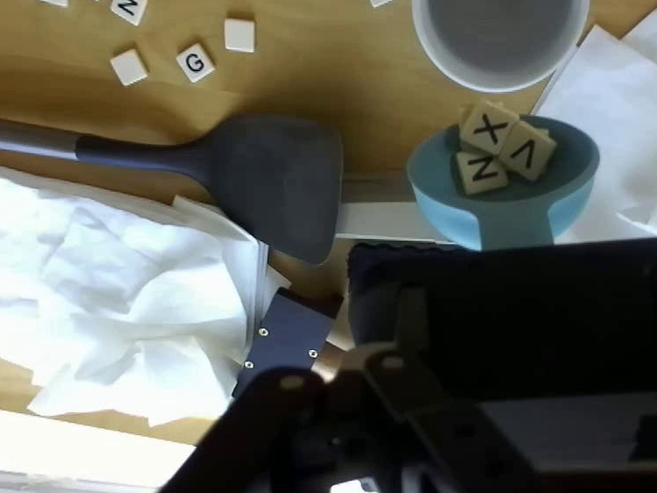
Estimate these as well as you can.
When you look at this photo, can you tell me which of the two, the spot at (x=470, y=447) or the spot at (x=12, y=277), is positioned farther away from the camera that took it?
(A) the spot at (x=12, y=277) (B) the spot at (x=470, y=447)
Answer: A
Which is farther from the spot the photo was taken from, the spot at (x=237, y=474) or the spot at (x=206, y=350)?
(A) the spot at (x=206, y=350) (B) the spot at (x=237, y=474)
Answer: A
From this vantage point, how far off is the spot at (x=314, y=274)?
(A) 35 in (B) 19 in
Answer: B
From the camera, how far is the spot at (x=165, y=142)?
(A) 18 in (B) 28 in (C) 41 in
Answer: A
